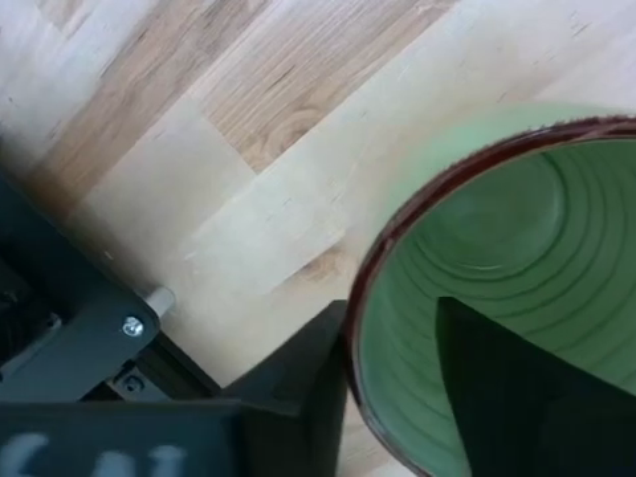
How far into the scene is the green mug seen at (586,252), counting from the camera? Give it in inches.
5.2 in

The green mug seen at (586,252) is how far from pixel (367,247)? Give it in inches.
3.4 in

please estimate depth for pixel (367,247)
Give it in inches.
7.4 in

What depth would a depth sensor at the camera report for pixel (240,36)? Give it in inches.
6.5 in

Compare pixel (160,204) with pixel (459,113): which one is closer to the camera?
Pixel (459,113)

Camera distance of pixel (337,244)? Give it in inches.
7.5 in

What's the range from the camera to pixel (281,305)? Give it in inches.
8.1 in

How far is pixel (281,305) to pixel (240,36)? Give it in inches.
4.6 in

